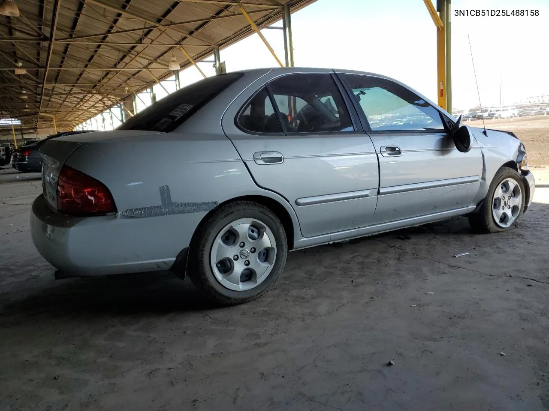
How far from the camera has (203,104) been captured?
2656 mm

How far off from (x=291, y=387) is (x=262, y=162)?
1322 millimetres

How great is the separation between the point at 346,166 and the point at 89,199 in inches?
64.6

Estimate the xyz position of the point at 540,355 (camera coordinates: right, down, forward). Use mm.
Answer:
(1229, 697, 1972)

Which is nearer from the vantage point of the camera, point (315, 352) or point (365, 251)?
point (315, 352)

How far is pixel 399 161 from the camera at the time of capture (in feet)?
10.5

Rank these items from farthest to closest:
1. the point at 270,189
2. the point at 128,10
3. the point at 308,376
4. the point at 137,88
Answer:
the point at 137,88 → the point at 128,10 → the point at 270,189 → the point at 308,376

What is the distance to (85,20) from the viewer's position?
14727mm

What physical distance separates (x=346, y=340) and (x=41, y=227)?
1818 millimetres

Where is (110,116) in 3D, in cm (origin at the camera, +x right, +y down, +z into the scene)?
(-1522, -828, 3966)

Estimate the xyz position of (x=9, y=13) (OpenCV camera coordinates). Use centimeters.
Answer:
(-586, -427, 944)

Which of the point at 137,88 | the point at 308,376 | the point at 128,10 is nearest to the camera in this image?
the point at 308,376

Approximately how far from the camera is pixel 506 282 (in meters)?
2.88

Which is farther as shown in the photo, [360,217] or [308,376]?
[360,217]

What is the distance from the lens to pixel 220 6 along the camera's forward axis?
1198 centimetres

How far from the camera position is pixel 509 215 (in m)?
4.15

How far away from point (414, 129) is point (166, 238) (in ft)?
7.18

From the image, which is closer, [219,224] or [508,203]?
[219,224]

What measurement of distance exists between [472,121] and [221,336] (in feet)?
69.2

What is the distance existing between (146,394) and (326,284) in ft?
5.06

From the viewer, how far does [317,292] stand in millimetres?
2896

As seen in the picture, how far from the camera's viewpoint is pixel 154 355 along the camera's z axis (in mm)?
2164

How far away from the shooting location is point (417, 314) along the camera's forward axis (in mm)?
2463
